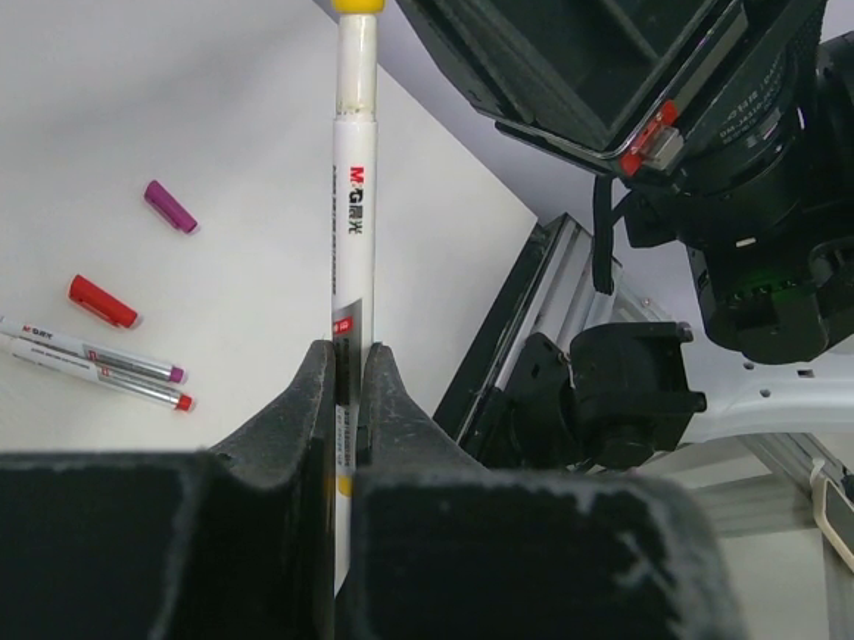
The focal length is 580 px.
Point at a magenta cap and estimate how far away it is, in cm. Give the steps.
Location: (158, 197)
Edge pixels: (147, 186), (192, 231)
Apparent size = sqrt((192 - 147)^2 + (231 - 186)^2) = 64 px
Real size ≈ 4.2 cm
Depth = focal length * real size / apparent size = 580 * 4.2 / 64 = 38.1 cm
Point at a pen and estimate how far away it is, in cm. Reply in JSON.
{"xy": [21, 349], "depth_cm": 31.1}
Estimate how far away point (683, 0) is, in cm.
13.6
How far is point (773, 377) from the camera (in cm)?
34.2
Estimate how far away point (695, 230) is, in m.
0.23
